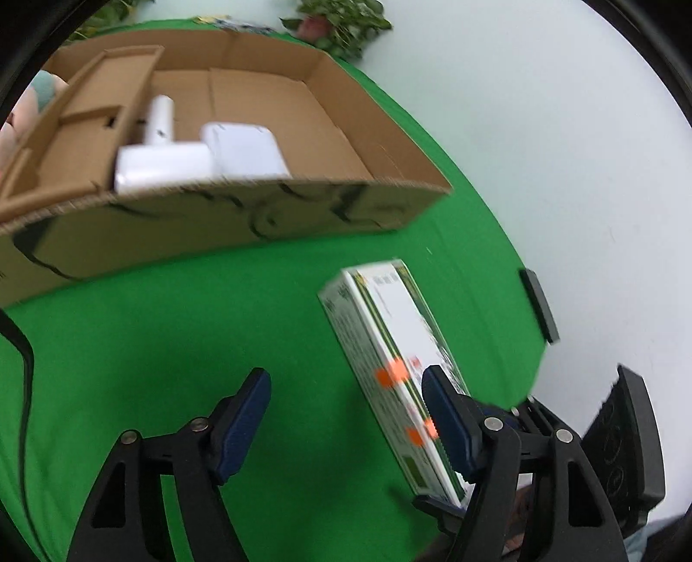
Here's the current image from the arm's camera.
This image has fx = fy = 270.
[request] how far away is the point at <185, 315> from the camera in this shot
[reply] 13.2 cm
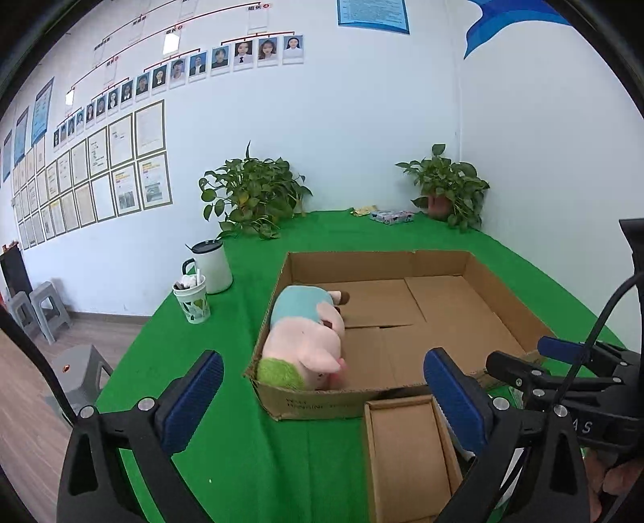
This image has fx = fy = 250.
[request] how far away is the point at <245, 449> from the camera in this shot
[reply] 23.1 cm
